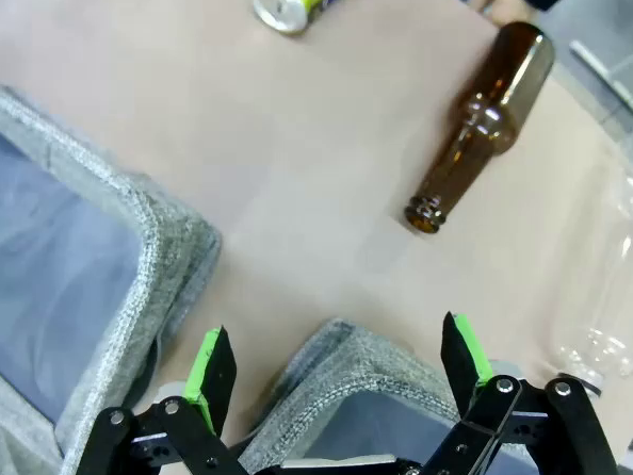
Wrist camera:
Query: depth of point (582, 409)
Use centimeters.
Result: 7.9cm
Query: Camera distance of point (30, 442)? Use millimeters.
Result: 201mm
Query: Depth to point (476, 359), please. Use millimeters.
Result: 108mm
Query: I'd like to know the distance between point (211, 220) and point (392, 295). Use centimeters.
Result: 13.1cm
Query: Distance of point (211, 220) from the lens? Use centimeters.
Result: 25.0cm
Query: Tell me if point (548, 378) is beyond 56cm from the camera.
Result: no
